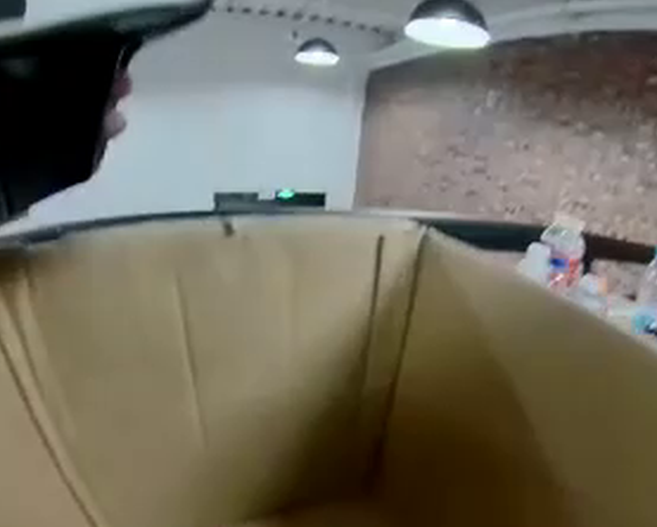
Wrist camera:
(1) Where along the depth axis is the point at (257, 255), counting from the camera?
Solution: In this image, the depth of the point at (257, 255) is roughly 0.231 m.
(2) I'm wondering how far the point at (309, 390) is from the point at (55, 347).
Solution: The direct distance between the point at (55, 347) and the point at (309, 390) works out to 0.187 m.
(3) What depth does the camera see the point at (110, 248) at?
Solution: Along the camera's viewing axis, the point at (110, 248) is 0.198 m out.
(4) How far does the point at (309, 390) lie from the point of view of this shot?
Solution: The picture puts the point at (309, 390) at a depth of 0.267 m.
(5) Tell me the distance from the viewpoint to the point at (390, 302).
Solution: Looking through the camera, the point at (390, 302) is about 0.269 m away.
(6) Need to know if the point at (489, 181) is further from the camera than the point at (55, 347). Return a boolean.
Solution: true
